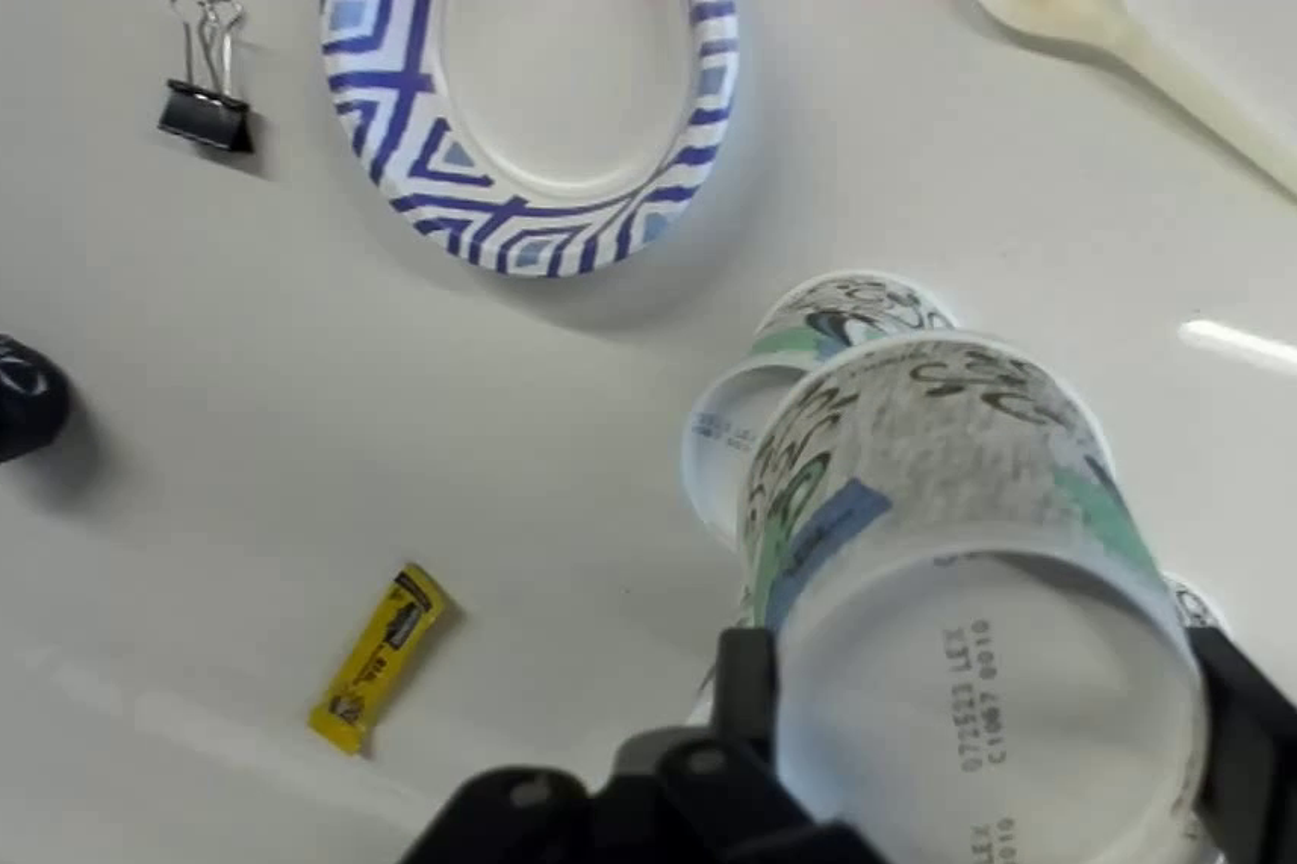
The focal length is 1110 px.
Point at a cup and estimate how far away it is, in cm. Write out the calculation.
Pixel: (989, 678)
Opposite edges: (780, 667), (1170, 594)
Apparent size = √((1170 - 780)² + (667 - 594)²) = 397 px
Actual size ≈ 5.2 cm
Distance = focal length × actual size / apparent size = 1110 × 5.2 / 397 = 14.5 cm
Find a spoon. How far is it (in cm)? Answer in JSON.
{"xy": [1291, 171], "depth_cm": 35.2}
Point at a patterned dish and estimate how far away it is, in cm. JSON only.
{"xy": [512, 232], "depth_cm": 40.0}
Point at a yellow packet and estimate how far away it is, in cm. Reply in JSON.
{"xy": [410, 607], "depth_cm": 49.4}
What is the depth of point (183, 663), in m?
0.550
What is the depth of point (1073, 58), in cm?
35.9
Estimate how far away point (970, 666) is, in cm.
14.8
